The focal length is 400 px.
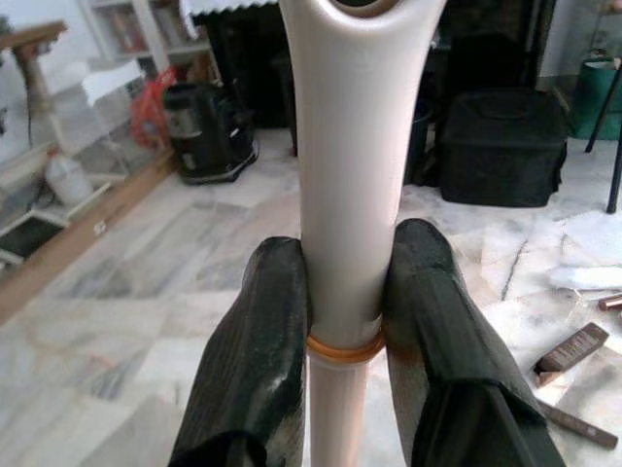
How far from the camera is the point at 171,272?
4.296 ft

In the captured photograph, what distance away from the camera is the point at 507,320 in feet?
3.202

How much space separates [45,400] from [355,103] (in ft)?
4.007

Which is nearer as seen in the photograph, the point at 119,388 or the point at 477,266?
the point at 119,388

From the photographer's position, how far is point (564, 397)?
2.686 ft

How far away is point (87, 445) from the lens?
871 mm

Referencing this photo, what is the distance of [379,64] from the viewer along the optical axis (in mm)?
62

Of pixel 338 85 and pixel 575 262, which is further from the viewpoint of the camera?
pixel 575 262

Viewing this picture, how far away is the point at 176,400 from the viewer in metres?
0.930

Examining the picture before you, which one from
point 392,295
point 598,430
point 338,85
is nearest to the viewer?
point 338,85

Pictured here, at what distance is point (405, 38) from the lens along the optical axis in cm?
6.1

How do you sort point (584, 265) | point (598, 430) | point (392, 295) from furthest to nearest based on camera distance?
point (584, 265) > point (598, 430) > point (392, 295)

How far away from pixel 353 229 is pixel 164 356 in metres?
1.091

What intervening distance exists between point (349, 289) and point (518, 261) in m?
1.188

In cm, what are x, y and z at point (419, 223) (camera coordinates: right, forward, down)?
(2.6, 10.0, -0.3)

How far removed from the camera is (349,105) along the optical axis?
0.065 meters

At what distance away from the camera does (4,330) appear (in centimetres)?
120.3

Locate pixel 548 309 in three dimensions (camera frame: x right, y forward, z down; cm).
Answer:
(57.9, 98.1, 18.7)

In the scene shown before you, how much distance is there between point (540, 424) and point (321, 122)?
0.067 metres

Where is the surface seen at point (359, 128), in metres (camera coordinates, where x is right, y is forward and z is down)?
(0.007, 0.067, -0.018)

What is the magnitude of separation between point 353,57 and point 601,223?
1440mm

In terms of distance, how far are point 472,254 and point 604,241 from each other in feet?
1.221
